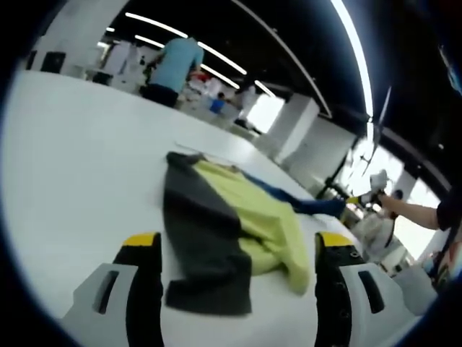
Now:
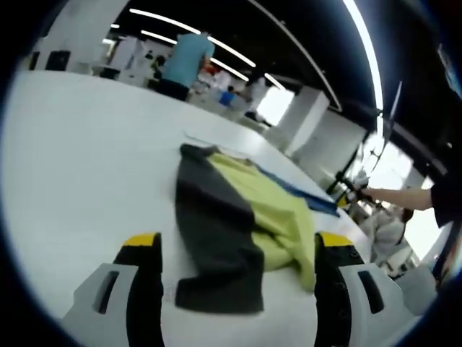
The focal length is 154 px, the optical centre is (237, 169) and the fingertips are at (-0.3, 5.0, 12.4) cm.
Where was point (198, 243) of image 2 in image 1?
[186, 249]
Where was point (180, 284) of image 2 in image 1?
[171, 286]
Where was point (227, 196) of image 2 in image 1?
[213, 203]
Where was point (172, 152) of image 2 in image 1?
[159, 160]
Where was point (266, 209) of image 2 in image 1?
[251, 215]
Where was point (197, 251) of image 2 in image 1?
[185, 257]
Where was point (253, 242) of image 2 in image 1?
[240, 248]
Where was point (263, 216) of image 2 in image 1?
[249, 222]
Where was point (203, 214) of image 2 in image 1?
[190, 221]
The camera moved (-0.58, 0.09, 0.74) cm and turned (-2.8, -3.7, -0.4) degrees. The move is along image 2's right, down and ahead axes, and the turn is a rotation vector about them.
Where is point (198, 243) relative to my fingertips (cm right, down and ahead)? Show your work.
In image 1: (186, 249)
Lens distortion: too large to triangulate
Estimated depth ≈ 14.7 cm
Right of the camera ≈ -4.2 cm
Down from the camera ≈ 7.8 cm
Offset = (right, down, depth) - fingertips = (-4.2, 7.8, 14.7) - (-0.3, 5.0, 12.4) = (-3.9, 2.8, 2.3) cm
Would closing now pinch that exact spot? no
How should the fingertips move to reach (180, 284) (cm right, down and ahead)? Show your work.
In image 1: (171, 286)
Lens distortion: too large to triangulate
Estimated depth ≈ 10.0 cm
Right of the camera ≈ -5.0 cm
Down from the camera ≈ 10.1 cm
Offset = (right, down, depth) - fingertips = (-5.0, 10.1, 10.0) - (-0.3, 5.0, 12.4) = (-4.7, 5.1, -2.4) cm
Would closing now pinch that exact spot? no
